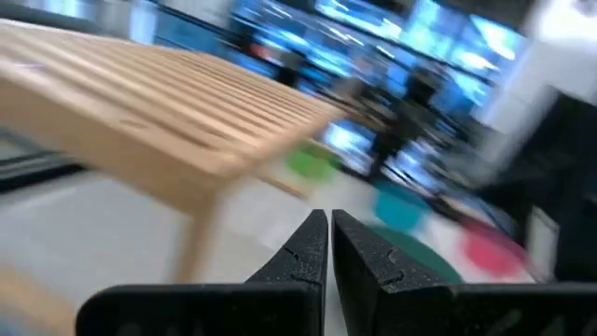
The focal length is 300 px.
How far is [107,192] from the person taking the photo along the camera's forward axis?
390 mm

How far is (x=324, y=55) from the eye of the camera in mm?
3311

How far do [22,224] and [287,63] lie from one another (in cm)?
330.3

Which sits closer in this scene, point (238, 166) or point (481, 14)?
point (238, 166)

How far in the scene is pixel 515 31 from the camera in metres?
3.107

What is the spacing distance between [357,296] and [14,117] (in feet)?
0.705

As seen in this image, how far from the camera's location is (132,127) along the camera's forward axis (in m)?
0.162

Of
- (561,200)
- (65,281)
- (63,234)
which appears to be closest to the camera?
(65,281)

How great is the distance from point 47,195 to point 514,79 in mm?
3945

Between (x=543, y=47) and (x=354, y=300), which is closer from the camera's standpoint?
(x=354, y=300)

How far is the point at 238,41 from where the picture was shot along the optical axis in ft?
10.964

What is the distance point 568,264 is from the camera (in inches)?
28.19

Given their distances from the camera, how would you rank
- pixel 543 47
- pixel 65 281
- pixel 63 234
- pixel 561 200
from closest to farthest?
pixel 65 281, pixel 63 234, pixel 561 200, pixel 543 47

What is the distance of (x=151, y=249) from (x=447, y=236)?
23.73 inches

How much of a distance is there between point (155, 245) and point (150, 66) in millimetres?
189

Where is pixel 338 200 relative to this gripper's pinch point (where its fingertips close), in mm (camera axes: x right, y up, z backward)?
(67, -41, -526)

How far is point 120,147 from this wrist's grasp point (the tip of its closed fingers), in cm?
12.0

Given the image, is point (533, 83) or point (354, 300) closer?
point (354, 300)

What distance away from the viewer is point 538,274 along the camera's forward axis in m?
0.652

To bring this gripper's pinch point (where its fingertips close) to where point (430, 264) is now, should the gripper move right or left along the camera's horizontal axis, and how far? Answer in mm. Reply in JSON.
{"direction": "right", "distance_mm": 150}

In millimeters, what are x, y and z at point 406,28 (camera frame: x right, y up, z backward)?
(1143, 1554, -3262)

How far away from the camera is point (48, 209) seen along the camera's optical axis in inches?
12.76

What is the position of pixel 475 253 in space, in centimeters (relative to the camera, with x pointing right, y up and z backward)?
(35.3, -16.6, -60.8)

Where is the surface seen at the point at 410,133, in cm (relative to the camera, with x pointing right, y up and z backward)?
(21.6, 7.4, -59.3)

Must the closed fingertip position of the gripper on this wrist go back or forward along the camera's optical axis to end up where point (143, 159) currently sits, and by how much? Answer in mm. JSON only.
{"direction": "forward", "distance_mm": 47}

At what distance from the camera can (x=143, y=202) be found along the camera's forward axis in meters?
0.398

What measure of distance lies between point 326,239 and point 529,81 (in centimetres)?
399.7
